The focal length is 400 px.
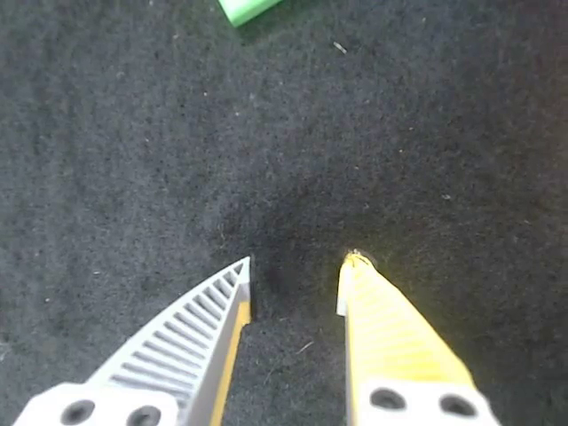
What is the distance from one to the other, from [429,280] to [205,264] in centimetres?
7.7

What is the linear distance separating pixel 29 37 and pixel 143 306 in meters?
0.103

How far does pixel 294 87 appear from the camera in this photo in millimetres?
131

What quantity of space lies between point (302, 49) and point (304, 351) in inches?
4.01

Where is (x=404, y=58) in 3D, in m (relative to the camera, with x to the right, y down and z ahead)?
(0.038, -0.048, 0.126)

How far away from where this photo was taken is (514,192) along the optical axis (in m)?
0.126

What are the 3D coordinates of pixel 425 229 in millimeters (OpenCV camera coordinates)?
(46, 6, 130)

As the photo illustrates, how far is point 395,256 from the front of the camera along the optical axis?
5.21 inches

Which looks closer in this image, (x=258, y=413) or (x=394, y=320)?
(x=394, y=320)

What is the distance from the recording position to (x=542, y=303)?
12.8 centimetres

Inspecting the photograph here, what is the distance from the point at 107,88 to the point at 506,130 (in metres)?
0.131

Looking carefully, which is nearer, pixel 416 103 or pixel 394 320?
pixel 394 320

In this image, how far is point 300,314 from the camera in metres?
0.139

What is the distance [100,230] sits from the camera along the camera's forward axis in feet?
0.480

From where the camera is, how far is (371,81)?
128 millimetres

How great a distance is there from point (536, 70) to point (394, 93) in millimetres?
42

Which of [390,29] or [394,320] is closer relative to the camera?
[394,320]

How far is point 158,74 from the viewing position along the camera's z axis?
0.447 ft

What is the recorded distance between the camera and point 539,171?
0.408 feet

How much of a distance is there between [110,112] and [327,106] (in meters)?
0.075

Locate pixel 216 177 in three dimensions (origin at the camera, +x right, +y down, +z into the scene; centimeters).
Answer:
(-2.3, -1.2, 13.8)
